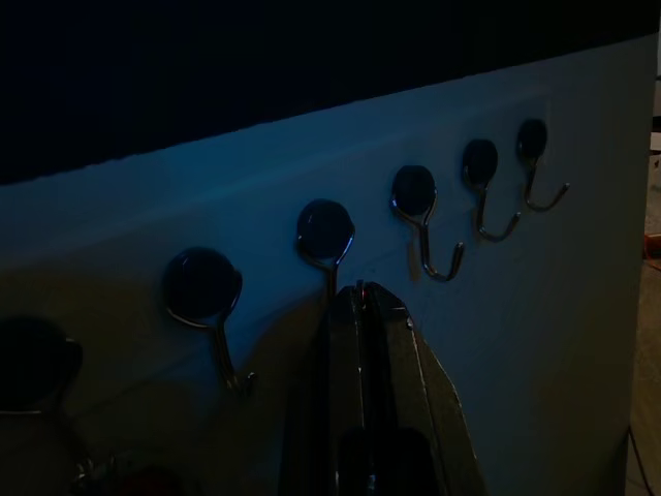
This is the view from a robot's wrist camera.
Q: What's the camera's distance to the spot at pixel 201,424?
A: around 4.0 inches
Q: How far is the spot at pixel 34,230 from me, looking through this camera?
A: around 3.0 inches
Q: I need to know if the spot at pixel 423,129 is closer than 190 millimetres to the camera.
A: yes
